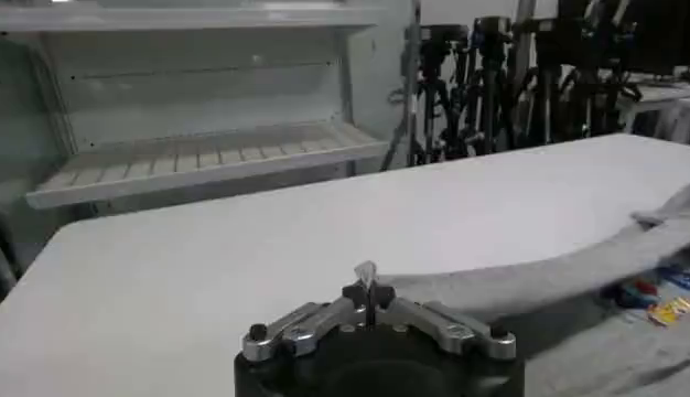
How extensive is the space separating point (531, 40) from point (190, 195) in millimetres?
1461

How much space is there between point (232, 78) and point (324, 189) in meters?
0.791

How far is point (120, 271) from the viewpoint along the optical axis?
0.408 meters

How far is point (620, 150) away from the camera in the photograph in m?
0.757

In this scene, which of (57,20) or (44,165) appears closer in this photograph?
(57,20)

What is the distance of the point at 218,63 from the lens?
1187 millimetres

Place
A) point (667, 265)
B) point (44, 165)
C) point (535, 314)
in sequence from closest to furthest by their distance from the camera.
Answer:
1. point (535, 314)
2. point (667, 265)
3. point (44, 165)

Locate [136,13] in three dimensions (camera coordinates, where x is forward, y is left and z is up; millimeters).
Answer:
(778, 448, 396)

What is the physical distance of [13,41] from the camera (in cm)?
92.0

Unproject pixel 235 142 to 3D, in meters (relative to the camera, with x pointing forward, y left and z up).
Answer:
(1.162, 0.350, 0.177)

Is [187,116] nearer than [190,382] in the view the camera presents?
No

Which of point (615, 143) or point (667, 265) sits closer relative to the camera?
point (667, 265)

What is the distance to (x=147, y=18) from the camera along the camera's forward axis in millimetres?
787

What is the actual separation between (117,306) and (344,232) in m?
0.262

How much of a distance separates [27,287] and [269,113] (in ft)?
3.274

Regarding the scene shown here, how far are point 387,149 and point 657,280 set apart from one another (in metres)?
0.785

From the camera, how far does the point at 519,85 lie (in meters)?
1.562

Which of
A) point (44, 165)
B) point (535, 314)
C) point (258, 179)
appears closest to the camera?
point (535, 314)

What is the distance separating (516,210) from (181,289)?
44.4 centimetres

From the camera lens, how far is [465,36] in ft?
3.585

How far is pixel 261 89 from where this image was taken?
4.141 ft

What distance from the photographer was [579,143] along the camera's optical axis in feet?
2.687

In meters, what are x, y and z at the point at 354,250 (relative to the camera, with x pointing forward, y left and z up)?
(0.433, -0.011, -0.062)
